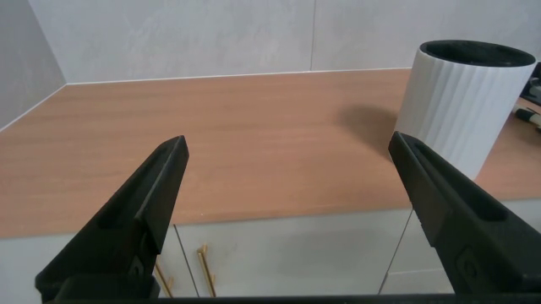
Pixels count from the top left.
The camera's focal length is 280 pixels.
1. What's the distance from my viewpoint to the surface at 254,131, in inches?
23.1 in
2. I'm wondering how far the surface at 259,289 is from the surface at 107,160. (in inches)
16.0 in
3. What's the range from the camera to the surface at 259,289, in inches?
23.3 in
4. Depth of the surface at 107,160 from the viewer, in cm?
51.3 cm
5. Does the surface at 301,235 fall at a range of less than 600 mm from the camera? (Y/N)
Y
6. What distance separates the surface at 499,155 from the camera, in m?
0.514 m
